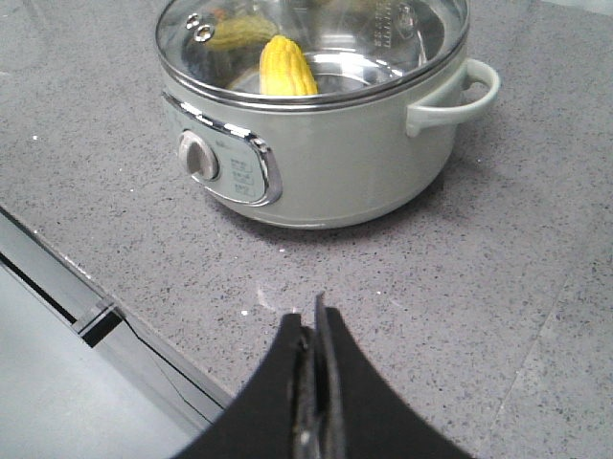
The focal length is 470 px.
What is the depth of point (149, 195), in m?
0.447
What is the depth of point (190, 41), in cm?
38.9
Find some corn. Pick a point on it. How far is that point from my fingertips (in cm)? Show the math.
Where the fingertips would meet: at (315, 347), depth ~ 11.7 cm
Corn: at (284, 67), depth ~ 40.4 cm
Forward = object depth - fingertip depth = 40.4 - 11.7 = 28.7 cm
Right of the fingertips ~ -1.9 cm
Down from the fingertips ~ -16.1 cm
Distance = sqrt(forward**2 + right**2 + down**2) = sqrt(28.7**2 + (-1.9)**2 + (-16.1)**2) = 33.0 cm
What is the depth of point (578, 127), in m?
0.461
